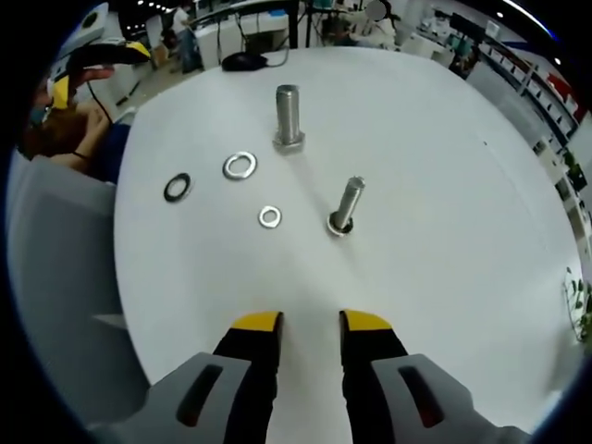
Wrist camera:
[request] I want to know how far pixel x=316, y=355 is from the camera. Use cm.
[reply] 11.3
[request] I want to know how far pixel x=220, y=243 is from the camera. Use cm.
[reply] 14.6
[request] I want to know how far pixel x=216, y=219 is from the camera. Use cm.
[reply] 15.5
